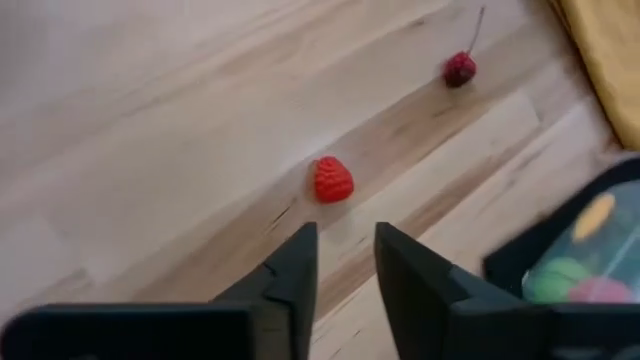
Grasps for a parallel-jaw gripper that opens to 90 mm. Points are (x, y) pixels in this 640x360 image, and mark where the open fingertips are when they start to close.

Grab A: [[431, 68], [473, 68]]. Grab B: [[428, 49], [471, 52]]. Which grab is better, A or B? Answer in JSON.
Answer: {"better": "A", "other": "slips"}

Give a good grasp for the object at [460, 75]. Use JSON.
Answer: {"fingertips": [[442, 44], [466, 99]]}

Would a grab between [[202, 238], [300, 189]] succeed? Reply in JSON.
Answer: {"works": false, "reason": "misses"}

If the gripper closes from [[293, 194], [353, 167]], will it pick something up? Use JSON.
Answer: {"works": true}

